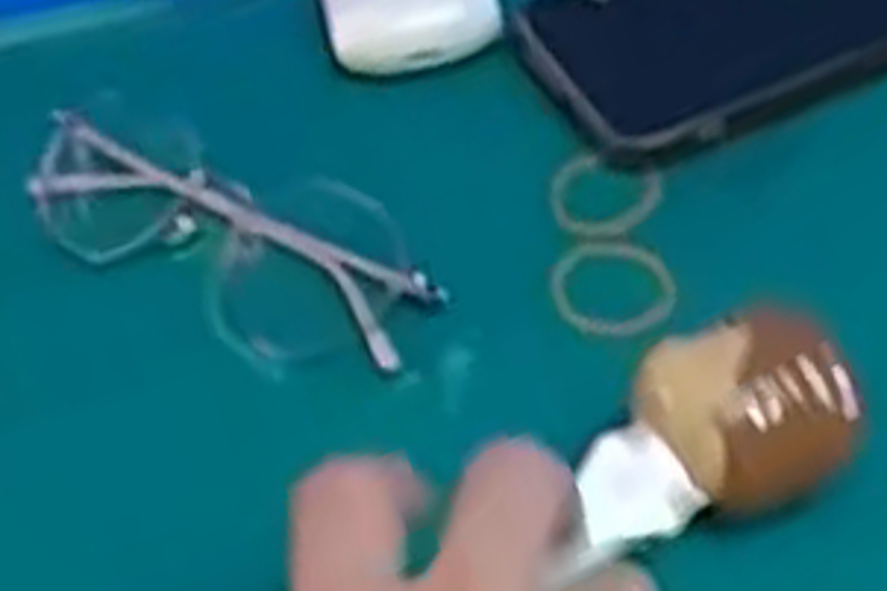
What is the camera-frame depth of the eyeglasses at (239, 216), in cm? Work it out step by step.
Edge pixels: (51, 132), (444, 305)
True size across the view ≈ 10.9 cm
Size in pixels = √((444 - 51)² + (305 - 132)²) = 429 px
Focal length ≈ 2030 px
Distance = focal length × true size / size in pixels = 2030 × 10.9 / 429 = 51.6 cm
